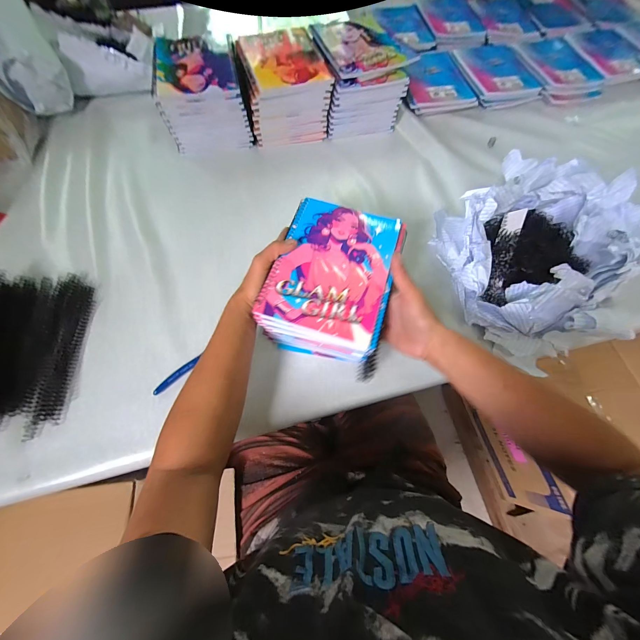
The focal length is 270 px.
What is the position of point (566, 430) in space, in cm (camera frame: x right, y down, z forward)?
(23.3, 10.4, 25.8)

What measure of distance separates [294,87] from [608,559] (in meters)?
0.740

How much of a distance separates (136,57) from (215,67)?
23.0cm

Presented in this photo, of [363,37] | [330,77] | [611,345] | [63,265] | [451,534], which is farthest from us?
[611,345]

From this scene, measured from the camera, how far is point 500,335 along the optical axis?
0.424 m

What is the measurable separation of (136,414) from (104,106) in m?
0.705

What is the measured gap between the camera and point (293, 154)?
0.606 m

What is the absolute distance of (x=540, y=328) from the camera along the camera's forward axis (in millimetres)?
413

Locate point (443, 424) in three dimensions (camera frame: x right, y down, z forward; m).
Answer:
(0.529, 0.448, 1.167)

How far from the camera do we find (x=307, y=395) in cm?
40.5

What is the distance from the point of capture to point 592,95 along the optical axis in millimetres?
672

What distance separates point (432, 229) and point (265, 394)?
0.411 m

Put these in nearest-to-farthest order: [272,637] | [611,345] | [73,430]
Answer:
[272,637], [73,430], [611,345]

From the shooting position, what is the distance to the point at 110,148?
59.0 centimetres

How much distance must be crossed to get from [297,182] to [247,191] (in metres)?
0.106

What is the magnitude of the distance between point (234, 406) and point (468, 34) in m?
1.130

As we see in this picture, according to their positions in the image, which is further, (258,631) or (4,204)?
(4,204)

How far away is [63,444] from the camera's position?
1.228ft

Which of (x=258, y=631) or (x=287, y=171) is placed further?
(x=287, y=171)

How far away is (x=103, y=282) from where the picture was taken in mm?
470

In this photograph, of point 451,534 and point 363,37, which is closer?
point 451,534

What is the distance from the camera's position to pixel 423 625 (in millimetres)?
172

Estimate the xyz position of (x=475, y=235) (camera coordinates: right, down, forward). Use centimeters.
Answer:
(25.1, -13.7, 44.1)
